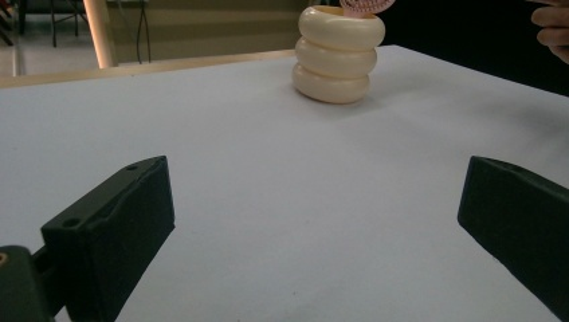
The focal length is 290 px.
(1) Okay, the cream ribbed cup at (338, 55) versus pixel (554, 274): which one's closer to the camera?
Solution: pixel (554, 274)
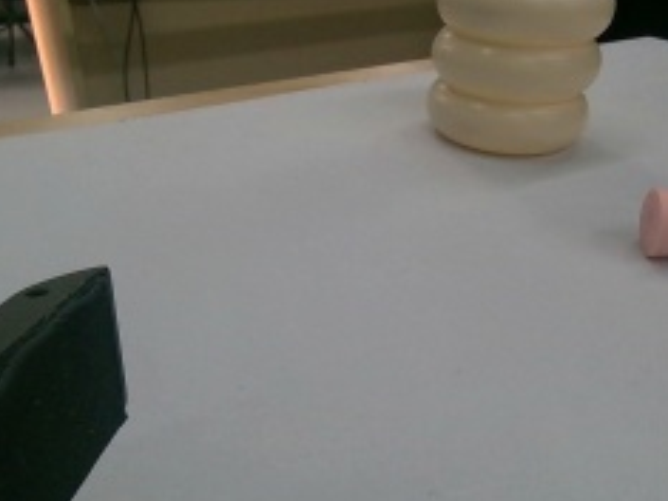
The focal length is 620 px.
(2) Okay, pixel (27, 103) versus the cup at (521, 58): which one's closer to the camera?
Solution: the cup at (521, 58)
